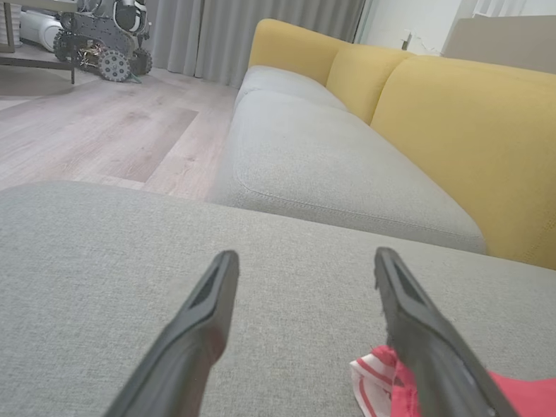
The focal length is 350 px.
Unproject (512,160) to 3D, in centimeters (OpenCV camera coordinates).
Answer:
(51.7, -10.8, 72.9)

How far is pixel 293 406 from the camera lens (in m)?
0.207

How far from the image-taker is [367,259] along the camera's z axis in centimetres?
39.2

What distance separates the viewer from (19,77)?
2015 millimetres

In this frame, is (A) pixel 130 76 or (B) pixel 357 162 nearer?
(B) pixel 357 162

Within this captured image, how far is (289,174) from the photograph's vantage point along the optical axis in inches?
25.87

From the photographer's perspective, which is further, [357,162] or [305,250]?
[357,162]

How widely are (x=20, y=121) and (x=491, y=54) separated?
1.938 metres

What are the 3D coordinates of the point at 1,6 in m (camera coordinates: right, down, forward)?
(-1.843, -1.350, 2.415)

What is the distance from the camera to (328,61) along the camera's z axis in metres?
2.643

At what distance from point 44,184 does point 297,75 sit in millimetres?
2274

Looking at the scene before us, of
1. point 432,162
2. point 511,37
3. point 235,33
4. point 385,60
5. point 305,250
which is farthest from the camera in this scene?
point 235,33

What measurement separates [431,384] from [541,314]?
40.2 centimetres

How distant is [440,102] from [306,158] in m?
0.613

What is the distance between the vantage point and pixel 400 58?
1581mm

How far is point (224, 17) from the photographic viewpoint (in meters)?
3.303

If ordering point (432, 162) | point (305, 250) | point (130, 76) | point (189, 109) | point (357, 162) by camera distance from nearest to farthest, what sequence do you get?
point (305, 250), point (357, 162), point (432, 162), point (189, 109), point (130, 76)

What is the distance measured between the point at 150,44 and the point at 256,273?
3601mm

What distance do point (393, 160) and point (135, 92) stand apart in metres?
2.017

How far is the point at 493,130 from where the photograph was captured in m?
0.809

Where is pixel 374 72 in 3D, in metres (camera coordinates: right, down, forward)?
(0.471, -0.662, 1.693)

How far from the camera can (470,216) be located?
2.656 ft
